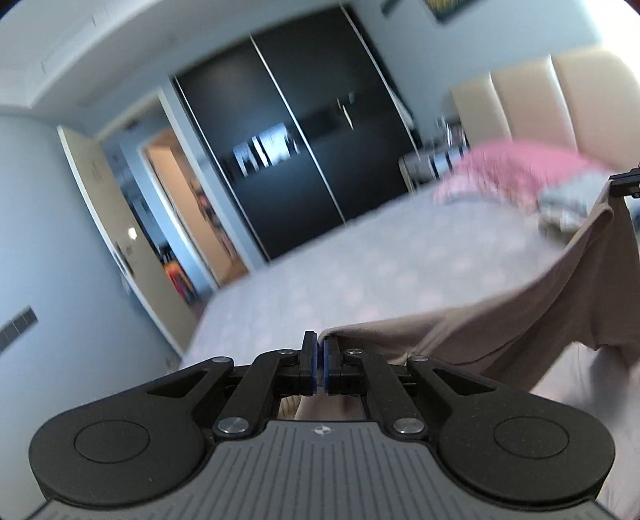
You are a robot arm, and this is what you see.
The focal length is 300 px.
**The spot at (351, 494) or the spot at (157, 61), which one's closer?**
spot at (351, 494)

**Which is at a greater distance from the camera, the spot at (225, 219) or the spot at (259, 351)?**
spot at (225, 219)

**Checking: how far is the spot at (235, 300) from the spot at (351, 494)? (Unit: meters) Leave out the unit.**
1.53

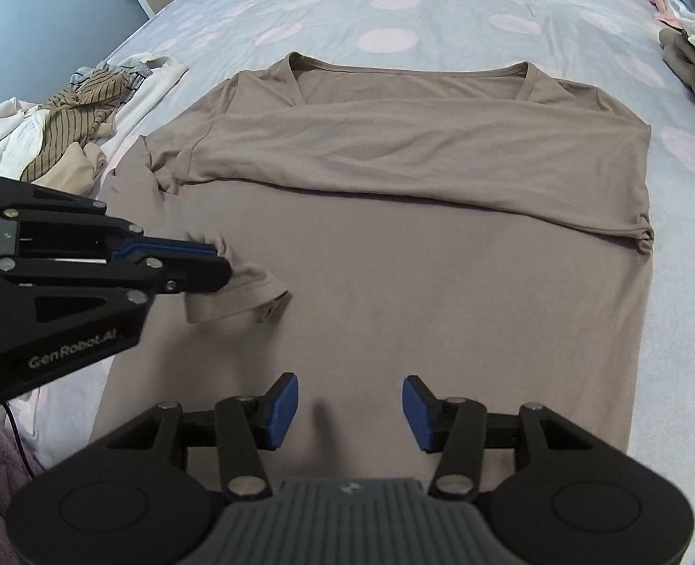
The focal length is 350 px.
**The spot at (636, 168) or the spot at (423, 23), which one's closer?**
spot at (636, 168)

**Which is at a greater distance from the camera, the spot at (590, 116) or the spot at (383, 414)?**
spot at (590, 116)

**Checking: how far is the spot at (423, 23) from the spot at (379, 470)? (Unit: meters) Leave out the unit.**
0.48

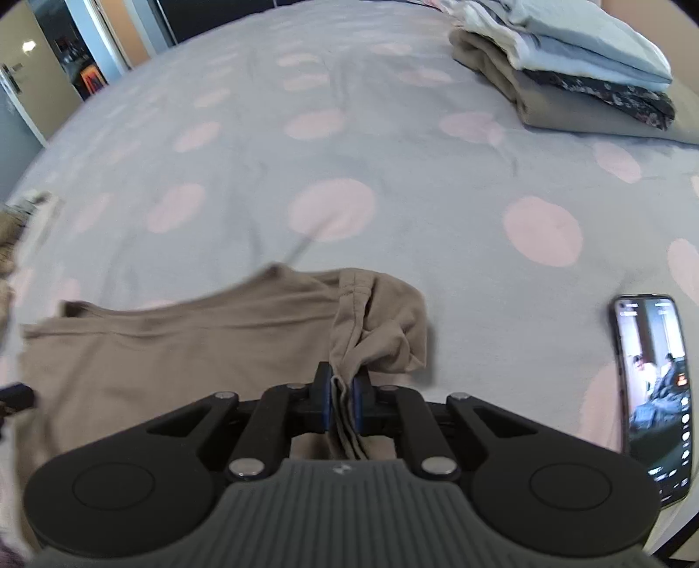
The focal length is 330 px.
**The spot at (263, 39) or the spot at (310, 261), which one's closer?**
spot at (310, 261)

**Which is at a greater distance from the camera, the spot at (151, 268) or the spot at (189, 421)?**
spot at (151, 268)

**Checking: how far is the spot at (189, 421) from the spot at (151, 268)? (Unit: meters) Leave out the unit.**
0.25

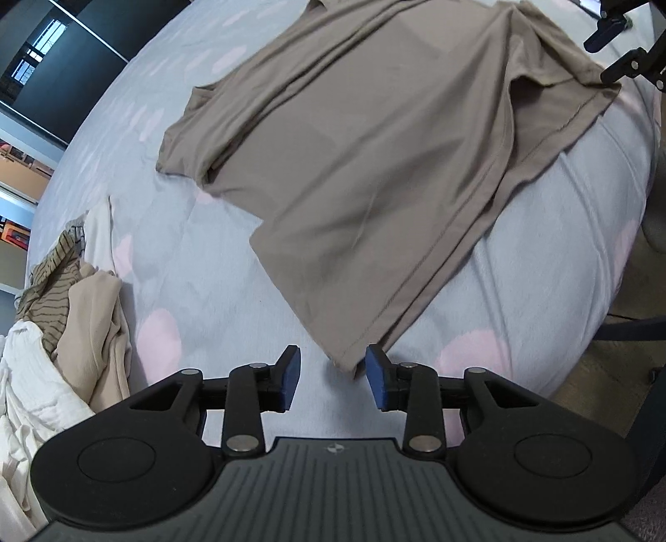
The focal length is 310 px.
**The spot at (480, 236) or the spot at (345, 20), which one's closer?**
spot at (480, 236)

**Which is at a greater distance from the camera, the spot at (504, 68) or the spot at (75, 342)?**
spot at (75, 342)

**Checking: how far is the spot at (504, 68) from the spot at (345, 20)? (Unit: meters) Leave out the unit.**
0.24

